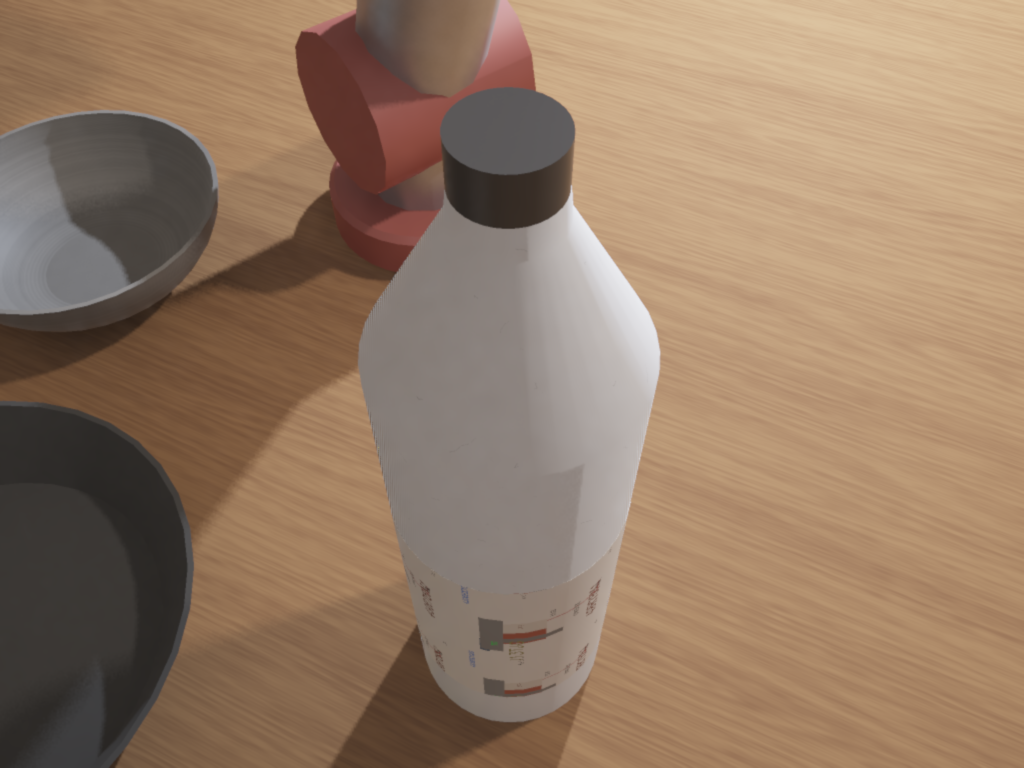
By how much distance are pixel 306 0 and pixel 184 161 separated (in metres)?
0.26

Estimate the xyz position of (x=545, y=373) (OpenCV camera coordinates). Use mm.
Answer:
(8, -3, 224)

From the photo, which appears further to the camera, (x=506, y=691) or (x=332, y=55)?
(x=332, y=55)

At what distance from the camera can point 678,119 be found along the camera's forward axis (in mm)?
686

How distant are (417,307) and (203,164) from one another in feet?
1.36

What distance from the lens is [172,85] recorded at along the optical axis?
0.71 meters

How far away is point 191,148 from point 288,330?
0.464 feet

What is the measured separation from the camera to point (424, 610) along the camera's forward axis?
35.3cm

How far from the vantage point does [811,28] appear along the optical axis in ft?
2.48

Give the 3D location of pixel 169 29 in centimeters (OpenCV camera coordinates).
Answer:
(-28.9, -29.9, 75.5)

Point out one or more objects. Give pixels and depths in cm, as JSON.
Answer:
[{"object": "bottle", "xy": [509, 412], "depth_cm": 22.8}]

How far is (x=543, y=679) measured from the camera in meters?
0.38

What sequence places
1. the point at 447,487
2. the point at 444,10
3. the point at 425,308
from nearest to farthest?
the point at 425,308 < the point at 447,487 < the point at 444,10

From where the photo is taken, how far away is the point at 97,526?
0.48 metres

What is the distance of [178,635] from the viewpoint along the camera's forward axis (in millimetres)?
404

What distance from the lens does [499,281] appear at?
0.21m

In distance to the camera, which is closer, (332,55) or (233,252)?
(332,55)

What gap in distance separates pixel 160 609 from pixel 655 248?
37.6 cm
